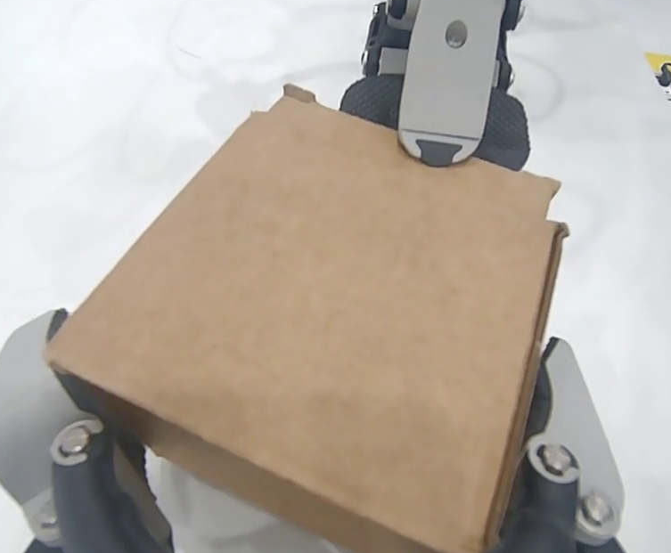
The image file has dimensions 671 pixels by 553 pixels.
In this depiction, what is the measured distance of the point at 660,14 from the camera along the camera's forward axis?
61.90 inches

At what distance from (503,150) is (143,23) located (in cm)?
25.6

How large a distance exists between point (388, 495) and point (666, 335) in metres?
0.177

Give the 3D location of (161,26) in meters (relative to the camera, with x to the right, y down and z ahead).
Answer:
(-0.110, -0.158, 0.278)

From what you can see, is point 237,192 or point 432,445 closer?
point 432,445

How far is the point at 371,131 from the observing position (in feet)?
0.391

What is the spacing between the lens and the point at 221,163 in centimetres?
10.8

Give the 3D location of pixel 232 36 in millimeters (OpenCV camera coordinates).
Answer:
(-64, -149, 276)

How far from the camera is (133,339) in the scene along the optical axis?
7.8cm

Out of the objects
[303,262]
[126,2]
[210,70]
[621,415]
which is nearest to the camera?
[303,262]

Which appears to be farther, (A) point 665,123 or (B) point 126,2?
(B) point 126,2

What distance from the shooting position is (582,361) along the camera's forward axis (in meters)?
0.170

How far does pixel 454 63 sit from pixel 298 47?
0.617 feet

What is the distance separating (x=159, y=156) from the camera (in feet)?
0.703

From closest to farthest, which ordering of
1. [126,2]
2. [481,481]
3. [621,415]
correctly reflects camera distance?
[481,481] < [621,415] < [126,2]

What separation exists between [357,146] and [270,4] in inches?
9.48

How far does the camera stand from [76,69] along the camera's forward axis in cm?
24.9

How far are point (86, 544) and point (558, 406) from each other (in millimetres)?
93

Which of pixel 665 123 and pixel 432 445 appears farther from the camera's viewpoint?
pixel 665 123

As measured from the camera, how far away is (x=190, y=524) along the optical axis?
0.127 m

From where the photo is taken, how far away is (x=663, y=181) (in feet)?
0.774

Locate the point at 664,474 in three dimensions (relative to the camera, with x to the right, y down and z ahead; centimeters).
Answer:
(12.1, 7.2, 14.7)

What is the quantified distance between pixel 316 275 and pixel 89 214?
0.151 meters
